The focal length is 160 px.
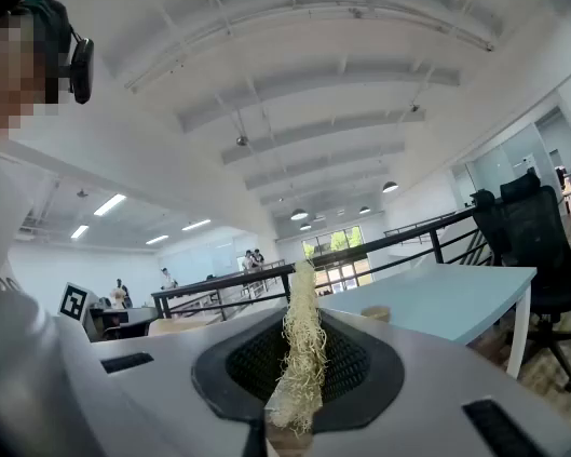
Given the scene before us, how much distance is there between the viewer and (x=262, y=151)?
357.5 cm

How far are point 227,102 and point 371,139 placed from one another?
3.709 meters

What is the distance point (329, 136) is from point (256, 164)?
1995 millimetres

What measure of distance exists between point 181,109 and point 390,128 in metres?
4.657

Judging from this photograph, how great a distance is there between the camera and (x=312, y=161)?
15.017 feet

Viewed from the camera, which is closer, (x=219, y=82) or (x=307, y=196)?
(x=219, y=82)

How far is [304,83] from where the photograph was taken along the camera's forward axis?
2.153 meters

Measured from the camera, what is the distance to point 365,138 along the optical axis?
147.36 inches

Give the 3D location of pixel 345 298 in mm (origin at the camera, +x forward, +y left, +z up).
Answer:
(827, -329, -393)

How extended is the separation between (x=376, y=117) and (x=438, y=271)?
394.5cm

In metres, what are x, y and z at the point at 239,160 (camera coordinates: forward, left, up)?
(3.692, 1.123, 1.606)

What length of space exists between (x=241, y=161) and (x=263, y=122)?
1.226 meters

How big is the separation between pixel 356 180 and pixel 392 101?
9.870ft

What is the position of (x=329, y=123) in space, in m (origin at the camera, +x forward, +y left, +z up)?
(3.273, -0.971, 2.413)

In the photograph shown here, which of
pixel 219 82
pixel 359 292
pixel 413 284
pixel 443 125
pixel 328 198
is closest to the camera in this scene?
pixel 413 284

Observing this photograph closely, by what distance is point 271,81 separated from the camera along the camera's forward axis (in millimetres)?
2078

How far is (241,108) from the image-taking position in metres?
2.464

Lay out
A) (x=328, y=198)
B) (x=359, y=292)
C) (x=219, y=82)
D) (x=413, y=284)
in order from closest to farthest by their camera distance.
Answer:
(x=413, y=284) → (x=359, y=292) → (x=219, y=82) → (x=328, y=198)

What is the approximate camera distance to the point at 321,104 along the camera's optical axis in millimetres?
2657

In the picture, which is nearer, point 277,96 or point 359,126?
point 277,96

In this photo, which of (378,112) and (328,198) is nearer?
(378,112)

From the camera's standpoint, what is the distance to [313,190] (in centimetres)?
553.6

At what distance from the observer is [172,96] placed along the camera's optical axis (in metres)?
1.912
